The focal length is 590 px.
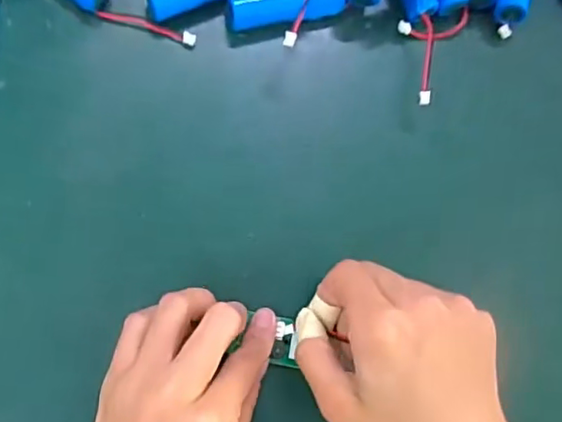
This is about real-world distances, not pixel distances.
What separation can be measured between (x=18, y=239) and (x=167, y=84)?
0.123 meters

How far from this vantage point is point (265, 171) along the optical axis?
35.6 centimetres

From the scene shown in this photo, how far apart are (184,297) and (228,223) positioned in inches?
2.92

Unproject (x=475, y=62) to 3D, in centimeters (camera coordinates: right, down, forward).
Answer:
(11.8, -8.7, 39.2)

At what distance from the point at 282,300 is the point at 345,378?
0.071 metres

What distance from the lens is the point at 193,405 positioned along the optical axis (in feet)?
0.819

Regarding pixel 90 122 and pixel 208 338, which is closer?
pixel 208 338

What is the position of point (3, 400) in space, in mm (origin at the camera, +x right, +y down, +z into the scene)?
(-149, 102, 292)

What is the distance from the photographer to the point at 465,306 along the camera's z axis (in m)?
0.291

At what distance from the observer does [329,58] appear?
0.384 metres

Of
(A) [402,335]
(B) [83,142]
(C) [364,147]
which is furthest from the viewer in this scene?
(C) [364,147]

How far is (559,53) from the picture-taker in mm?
404

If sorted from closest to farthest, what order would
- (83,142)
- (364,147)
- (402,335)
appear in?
1. (402,335)
2. (83,142)
3. (364,147)

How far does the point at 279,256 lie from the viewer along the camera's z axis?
1.126 feet

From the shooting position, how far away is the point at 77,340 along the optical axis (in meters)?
0.307

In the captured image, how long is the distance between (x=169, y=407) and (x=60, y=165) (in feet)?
0.509

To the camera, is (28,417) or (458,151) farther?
(458,151)

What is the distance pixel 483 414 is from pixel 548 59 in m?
0.240

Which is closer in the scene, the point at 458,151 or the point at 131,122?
the point at 131,122

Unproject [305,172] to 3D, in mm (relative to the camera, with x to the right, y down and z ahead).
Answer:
(13, -20, 360)

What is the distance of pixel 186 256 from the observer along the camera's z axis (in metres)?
0.333

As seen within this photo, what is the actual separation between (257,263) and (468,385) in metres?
0.134

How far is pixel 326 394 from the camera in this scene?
27.7 cm
